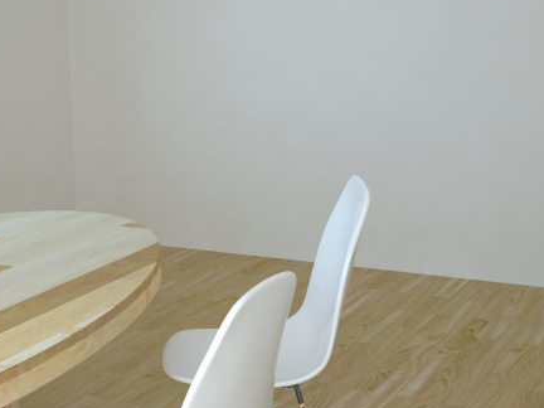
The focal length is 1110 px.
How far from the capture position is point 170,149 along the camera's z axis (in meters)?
5.71

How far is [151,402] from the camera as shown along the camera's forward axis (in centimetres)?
374

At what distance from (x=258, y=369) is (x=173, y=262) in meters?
3.63

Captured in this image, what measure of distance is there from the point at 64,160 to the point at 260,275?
1343mm

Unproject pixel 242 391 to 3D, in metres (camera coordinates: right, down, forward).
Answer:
(-0.05, 0.31, 1.87)

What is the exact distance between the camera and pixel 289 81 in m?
5.36

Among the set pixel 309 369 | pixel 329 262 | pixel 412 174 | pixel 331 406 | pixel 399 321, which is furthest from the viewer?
pixel 412 174

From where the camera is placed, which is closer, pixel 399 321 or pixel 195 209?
pixel 399 321

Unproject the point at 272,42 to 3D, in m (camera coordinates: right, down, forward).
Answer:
(0.00, -0.78, 5.35)

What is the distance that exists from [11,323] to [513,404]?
6.68 ft

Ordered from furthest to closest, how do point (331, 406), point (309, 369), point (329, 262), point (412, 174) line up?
point (412, 174), point (331, 406), point (329, 262), point (309, 369)

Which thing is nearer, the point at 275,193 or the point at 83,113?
the point at 275,193

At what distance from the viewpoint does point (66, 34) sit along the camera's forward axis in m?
5.82

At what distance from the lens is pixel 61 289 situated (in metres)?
2.45

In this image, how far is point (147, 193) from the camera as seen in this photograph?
229 inches

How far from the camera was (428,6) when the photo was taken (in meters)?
5.01

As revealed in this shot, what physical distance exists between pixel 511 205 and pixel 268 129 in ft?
3.89

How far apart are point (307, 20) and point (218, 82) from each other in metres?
0.57

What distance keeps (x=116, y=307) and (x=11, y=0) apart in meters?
3.43

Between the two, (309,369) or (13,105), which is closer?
(309,369)

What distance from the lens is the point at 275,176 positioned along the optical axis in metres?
5.49

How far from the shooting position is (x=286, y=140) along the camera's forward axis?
5.42 metres

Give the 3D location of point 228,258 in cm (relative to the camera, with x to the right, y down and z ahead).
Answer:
(-22, 27, 557)
